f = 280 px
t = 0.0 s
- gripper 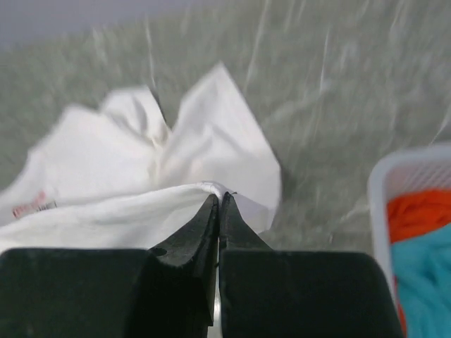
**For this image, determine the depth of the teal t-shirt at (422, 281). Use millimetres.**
292 millimetres

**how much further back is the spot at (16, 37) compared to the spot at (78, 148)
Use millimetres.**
95 millimetres

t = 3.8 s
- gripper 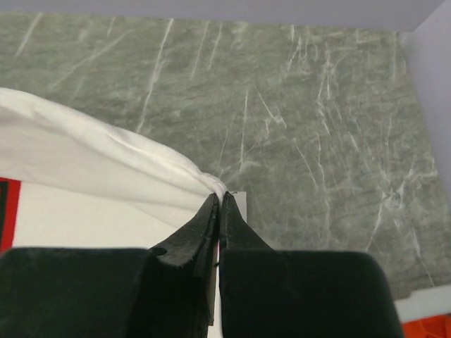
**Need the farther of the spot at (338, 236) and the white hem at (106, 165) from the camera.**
The spot at (338, 236)

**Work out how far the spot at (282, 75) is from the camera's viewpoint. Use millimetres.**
351 millimetres

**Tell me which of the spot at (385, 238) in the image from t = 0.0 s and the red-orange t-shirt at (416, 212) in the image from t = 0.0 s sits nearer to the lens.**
The spot at (385, 238) in the image from t = 0.0 s

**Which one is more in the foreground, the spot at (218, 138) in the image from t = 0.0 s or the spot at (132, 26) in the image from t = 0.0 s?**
The spot at (218, 138) in the image from t = 0.0 s

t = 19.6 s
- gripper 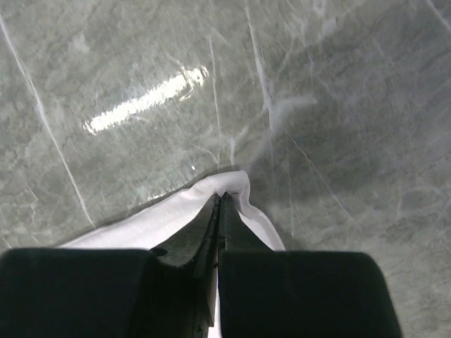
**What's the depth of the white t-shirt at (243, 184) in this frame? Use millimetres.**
147 millimetres

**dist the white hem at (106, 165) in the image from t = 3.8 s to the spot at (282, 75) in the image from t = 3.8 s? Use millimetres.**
235 millimetres

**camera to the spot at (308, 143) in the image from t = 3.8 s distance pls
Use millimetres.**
331 millimetres

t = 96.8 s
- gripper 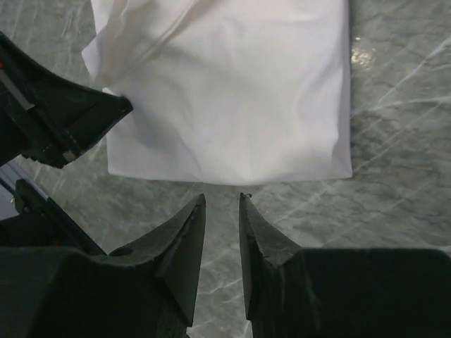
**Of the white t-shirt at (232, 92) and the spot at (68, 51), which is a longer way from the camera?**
The spot at (68, 51)

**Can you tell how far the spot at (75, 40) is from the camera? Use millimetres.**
339 millimetres

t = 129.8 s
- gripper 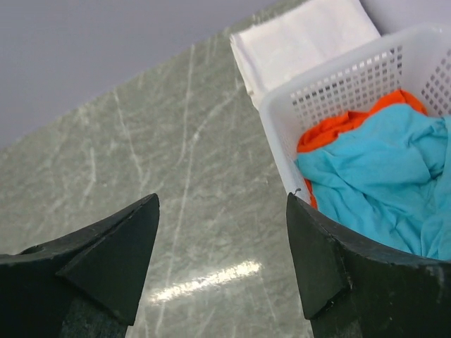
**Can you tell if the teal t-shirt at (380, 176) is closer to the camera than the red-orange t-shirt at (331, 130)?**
Yes

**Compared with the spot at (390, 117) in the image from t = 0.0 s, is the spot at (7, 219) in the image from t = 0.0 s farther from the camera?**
Yes

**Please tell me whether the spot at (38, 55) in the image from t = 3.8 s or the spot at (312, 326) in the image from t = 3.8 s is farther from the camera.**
The spot at (38, 55) in the image from t = 3.8 s

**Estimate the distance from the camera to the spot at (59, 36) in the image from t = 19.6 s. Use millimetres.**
126 millimetres

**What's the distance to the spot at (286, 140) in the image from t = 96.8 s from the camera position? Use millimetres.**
211 millimetres

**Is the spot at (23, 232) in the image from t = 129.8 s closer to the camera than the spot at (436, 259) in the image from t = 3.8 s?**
No

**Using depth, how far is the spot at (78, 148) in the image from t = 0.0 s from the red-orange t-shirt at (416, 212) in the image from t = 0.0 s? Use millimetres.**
538 millimetres

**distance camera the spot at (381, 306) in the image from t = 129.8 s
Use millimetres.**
58 millimetres

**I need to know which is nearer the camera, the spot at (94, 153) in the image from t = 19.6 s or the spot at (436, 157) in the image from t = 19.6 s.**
The spot at (436, 157) in the image from t = 19.6 s

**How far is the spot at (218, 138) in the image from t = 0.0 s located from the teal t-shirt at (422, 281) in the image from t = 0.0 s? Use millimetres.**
316 millimetres

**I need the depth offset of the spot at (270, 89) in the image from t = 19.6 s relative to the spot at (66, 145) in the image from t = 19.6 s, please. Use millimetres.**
-28 millimetres

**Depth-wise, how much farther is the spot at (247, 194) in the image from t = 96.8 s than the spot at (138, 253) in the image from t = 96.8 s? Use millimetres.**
180 millimetres

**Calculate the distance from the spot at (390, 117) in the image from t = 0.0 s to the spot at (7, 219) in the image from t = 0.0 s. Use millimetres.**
676 millimetres

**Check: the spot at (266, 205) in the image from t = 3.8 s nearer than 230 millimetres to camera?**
No

